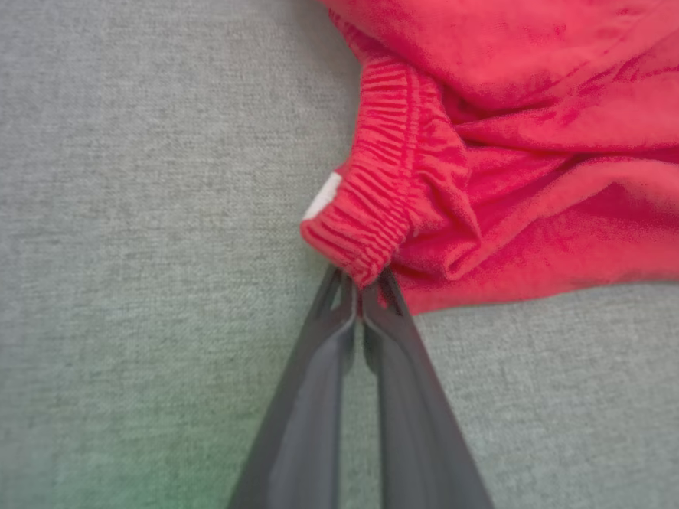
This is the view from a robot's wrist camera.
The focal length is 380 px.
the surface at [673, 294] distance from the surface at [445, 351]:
85mm
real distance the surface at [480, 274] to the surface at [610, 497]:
69mm
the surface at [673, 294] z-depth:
121mm
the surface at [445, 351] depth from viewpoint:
103mm
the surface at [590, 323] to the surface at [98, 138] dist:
158mm
